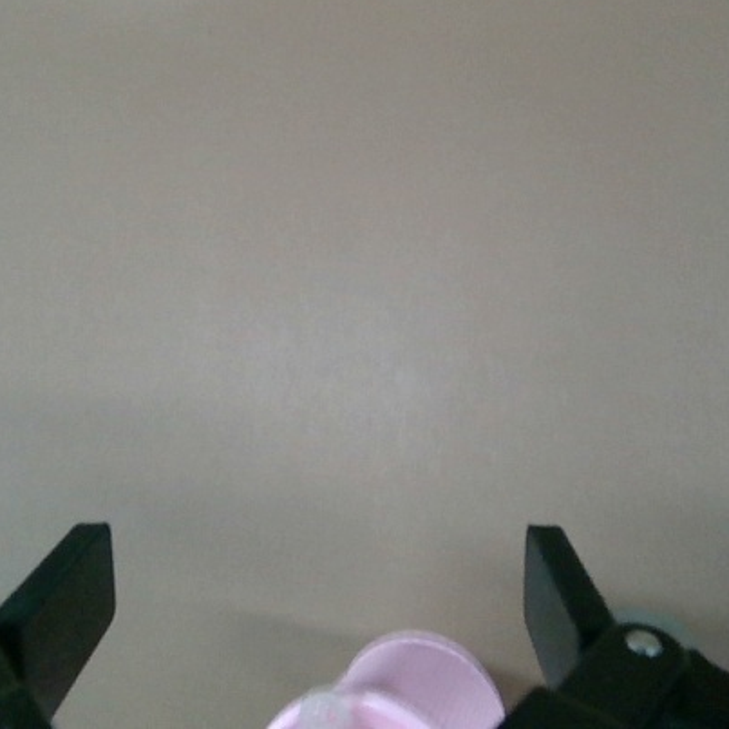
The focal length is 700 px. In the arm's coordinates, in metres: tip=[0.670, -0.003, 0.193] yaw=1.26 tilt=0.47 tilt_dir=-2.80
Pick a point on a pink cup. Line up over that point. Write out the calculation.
Pink cup: at (413, 679)
Where the gripper would land: (460, 533)
Error right in the image ≈ -0.012 m
Error up in the image ≈ -0.053 m
Image right, in the arm's axes = (cos(yaw), sin(yaw)) = (cos(1.26), sin(1.26)) = (0.306, 0.952)
Image up, in the arm's axes = (-sin(yaw), cos(yaw)) = (-0.952, 0.306)
Move = error right · image right + error up · image up = -0.012 · (0.306, 0.952) + (-0.053) · (-0.952, 0.306) = (0.047, -0.028) m
New position = tip + move = (0.670, -0.003) + (0.047, -0.028) = (0.717, -0.031) m
Length of the move = √(0.047² + (-0.028)²) = 0.055 m
Lined up before the move (within 0.02 m)? 0.055 ≥ 0.02, so no
